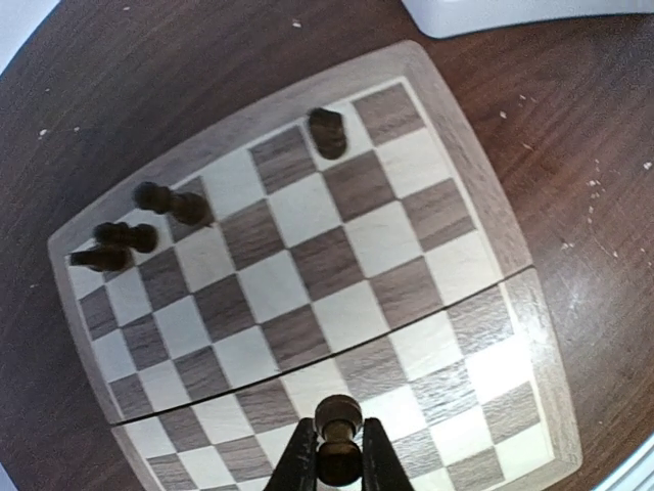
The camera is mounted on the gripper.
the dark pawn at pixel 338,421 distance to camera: 9.8 centimeters.
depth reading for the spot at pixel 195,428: 17.8 centimeters.
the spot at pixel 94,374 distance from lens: 18.7 centimeters.
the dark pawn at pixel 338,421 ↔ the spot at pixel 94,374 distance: 19.2 centimeters.
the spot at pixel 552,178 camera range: 18.3 centimeters.
